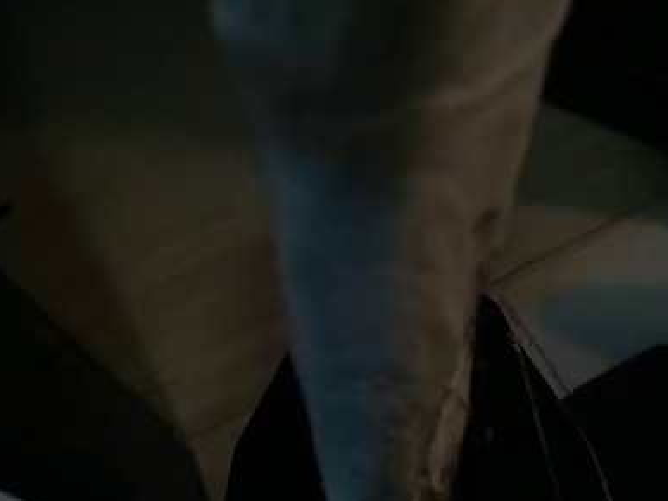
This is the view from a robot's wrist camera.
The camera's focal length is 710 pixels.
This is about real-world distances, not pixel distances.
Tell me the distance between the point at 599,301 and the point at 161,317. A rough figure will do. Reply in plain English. About 0.54 metres.
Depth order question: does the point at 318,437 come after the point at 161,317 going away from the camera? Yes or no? No
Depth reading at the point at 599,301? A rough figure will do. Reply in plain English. 0.83 metres or so.
